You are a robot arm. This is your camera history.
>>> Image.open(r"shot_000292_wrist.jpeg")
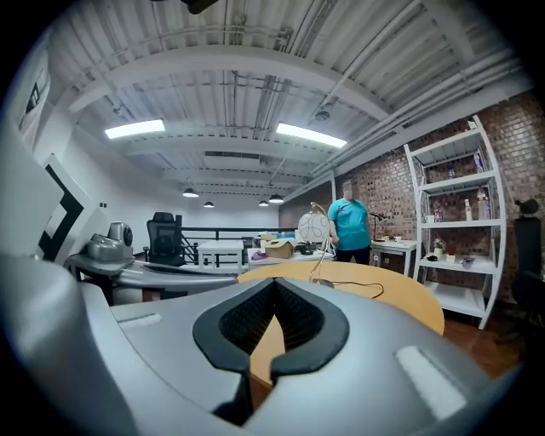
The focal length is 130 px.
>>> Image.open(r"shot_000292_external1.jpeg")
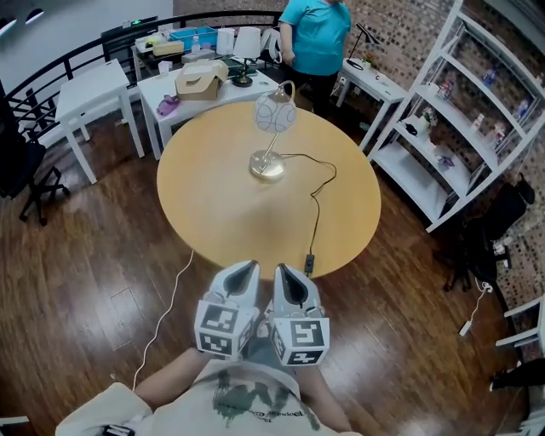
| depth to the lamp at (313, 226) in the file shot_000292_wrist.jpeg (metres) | 0.48 |
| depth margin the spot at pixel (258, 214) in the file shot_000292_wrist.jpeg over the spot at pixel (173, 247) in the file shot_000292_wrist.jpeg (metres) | 3.29 |
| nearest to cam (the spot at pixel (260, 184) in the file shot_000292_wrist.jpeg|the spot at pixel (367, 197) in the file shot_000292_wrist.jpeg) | spot at pixel (367, 197) in the file shot_000292_wrist.jpeg |
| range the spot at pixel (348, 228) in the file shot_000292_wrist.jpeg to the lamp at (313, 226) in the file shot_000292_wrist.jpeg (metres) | 1.27 |
